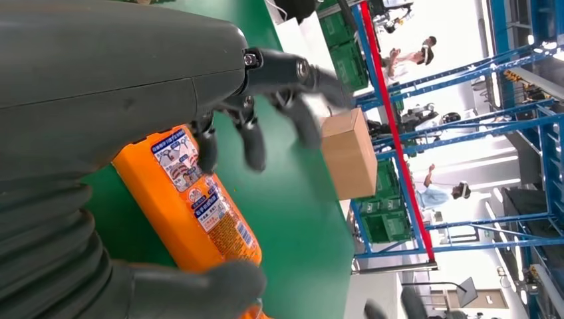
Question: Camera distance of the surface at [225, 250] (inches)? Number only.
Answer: 11.1

